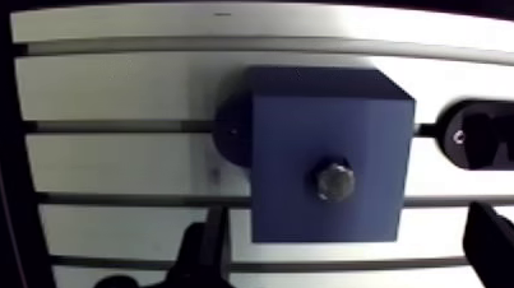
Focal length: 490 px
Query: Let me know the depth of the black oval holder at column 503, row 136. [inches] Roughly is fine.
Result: 10
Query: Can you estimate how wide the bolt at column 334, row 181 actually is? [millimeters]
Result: 18
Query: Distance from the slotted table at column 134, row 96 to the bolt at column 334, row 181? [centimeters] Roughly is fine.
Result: 13
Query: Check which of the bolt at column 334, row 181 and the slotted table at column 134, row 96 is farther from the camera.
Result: slotted table
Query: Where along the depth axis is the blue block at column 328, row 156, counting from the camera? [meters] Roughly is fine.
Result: 0.22
